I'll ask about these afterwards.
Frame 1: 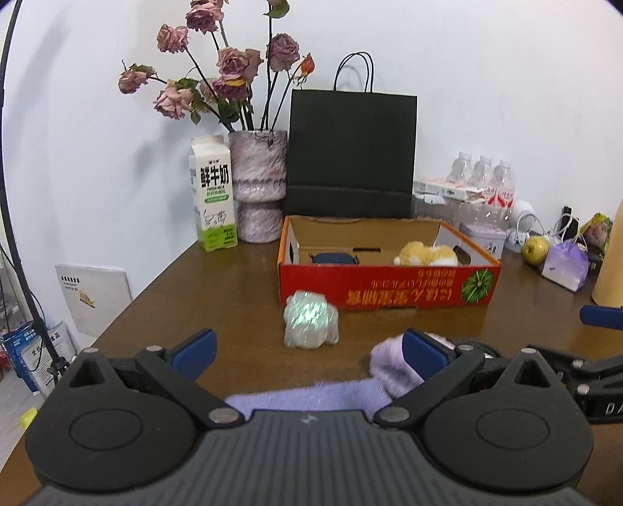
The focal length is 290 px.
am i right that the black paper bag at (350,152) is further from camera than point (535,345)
yes
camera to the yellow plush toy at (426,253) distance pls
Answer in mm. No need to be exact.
The yellow plush toy at (426,253) sits about 453 millimeters away.
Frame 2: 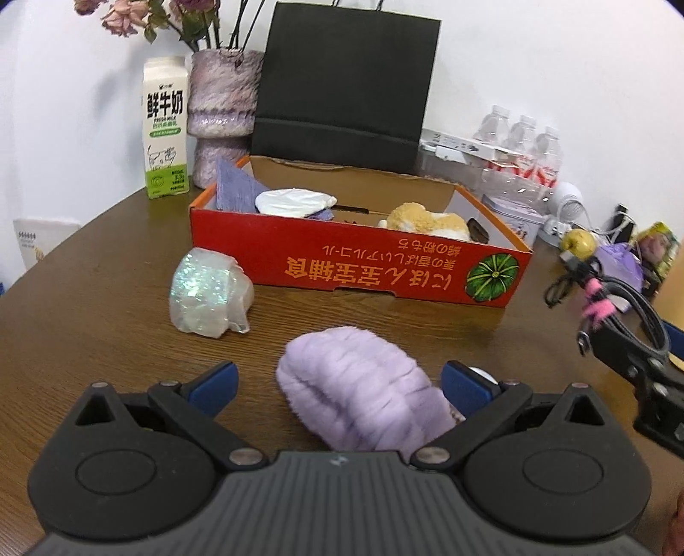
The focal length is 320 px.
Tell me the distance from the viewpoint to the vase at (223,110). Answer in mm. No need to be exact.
Somewhere near 406 millimeters.
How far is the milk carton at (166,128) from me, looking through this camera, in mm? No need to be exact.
Around 394 millimeters.
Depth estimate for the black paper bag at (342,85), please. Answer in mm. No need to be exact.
Maybe 397 millimeters.
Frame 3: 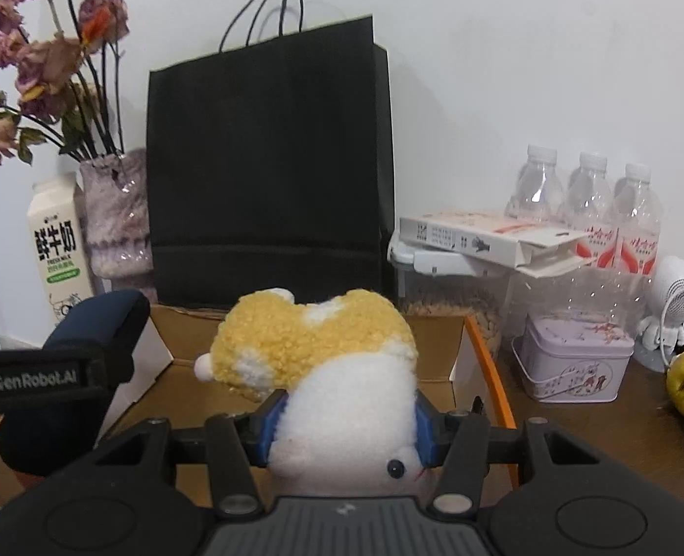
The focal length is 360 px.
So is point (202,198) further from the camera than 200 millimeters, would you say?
yes
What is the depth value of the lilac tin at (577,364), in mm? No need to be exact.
Close to 260 millimeters.
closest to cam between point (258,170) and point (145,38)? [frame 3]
Point (258,170) is closer to the camera.
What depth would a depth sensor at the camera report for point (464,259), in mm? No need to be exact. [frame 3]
Close to 281 millimeters.
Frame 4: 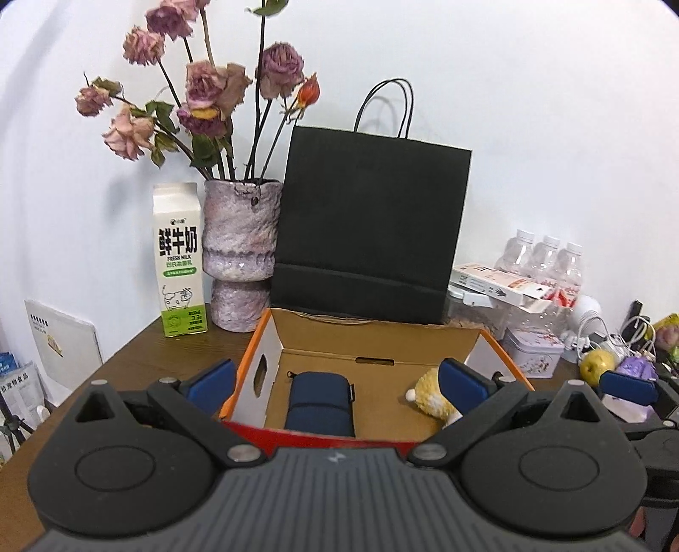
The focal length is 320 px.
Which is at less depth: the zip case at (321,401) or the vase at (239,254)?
The closer one is the zip case.
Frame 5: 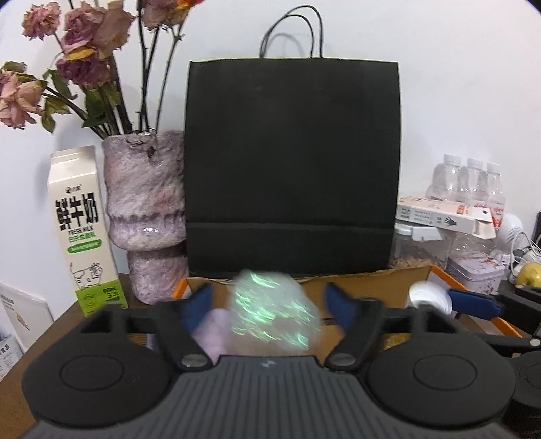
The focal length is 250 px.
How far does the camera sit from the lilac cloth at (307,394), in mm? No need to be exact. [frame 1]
Maybe 238 millimeters.
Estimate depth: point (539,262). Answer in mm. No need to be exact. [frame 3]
It's roughly 239 millimeters from the lens.
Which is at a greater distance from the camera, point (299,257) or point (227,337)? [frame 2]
Looks like point (299,257).
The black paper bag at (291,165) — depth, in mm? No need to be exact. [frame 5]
Approximately 271 millimeters.
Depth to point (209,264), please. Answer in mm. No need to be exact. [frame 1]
516 millimeters from the camera.
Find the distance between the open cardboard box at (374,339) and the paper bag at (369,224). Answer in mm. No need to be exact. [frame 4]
Best guess: 163 millimeters.
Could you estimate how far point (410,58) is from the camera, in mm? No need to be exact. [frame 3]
That's 342 millimeters.
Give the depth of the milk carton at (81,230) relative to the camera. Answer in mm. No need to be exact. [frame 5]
255 millimeters from the camera.
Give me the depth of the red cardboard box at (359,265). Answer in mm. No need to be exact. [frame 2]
The camera is 276 millimeters from the red cardboard box at (359,265).
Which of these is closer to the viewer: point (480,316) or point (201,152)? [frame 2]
Pretty sure it's point (480,316).
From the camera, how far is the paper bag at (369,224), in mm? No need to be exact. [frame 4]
Close to 425 millimeters.
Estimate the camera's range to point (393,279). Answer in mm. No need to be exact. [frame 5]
Roughly 289 millimeters.
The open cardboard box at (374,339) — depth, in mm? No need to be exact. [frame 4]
The camera is 451 millimeters from the open cardboard box at (374,339).
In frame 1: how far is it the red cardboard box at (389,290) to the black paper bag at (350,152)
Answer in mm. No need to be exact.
It comes to 301 millimeters.
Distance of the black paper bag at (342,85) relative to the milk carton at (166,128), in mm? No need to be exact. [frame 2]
Around 274 millimeters, point to point.
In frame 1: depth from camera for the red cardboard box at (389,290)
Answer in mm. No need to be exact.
About 369 millimeters.
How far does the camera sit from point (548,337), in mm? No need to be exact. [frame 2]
Depth: 282 millimeters.
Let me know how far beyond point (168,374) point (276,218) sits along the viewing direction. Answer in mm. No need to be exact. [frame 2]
by 59 millimeters
